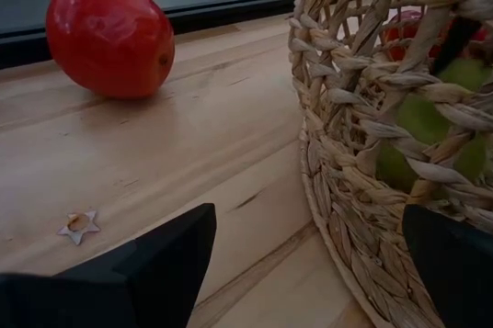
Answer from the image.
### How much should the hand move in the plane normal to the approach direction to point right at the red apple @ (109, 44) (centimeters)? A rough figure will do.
Left 13 cm; up 7 cm.

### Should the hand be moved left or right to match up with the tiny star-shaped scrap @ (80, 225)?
Left.

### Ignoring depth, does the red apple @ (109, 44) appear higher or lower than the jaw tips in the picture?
Higher.

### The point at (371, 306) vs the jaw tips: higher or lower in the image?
Lower.

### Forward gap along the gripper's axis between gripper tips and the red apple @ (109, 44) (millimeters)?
~120 mm.

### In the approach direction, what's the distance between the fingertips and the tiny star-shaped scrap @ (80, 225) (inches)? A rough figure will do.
~2 in.

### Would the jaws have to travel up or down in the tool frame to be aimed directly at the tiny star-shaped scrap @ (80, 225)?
Down.

